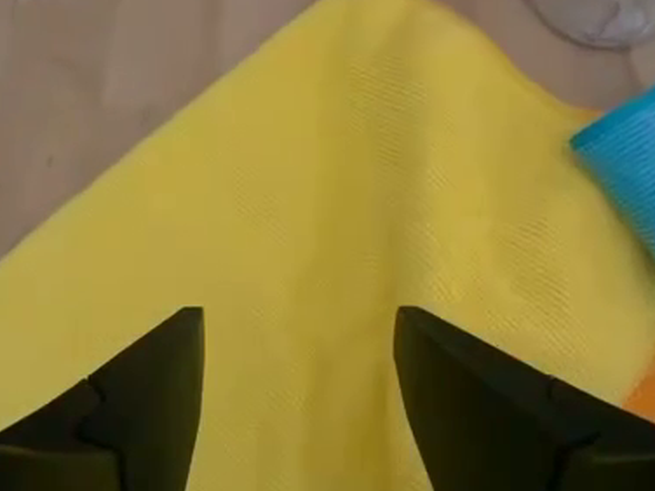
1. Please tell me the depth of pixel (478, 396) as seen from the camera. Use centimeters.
It's roughly 8.0cm from the lens.
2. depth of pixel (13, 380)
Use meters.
Approximately 0.170m.
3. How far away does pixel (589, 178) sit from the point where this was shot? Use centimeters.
Around 19.9cm.
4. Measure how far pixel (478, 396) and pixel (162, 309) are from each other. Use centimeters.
Roughly 13.0cm in a straight line.
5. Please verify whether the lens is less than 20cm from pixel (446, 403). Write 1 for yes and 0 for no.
1
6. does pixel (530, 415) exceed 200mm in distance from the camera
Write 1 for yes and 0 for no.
0
